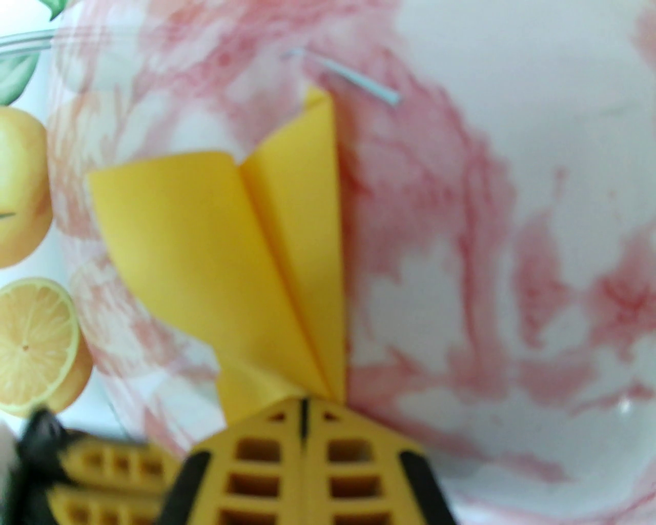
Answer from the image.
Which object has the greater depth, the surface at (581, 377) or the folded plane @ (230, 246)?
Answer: The folded plane @ (230, 246).
